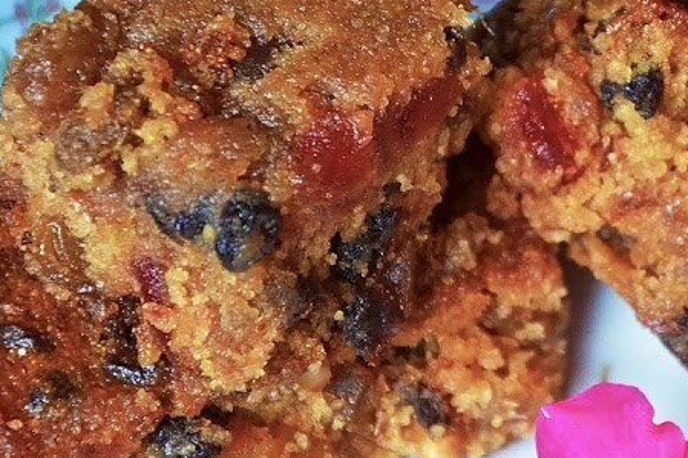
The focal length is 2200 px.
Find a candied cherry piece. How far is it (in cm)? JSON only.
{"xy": [541, 127], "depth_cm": 27.2}
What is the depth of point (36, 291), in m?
0.264
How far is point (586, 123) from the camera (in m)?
0.272
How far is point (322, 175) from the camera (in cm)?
25.4
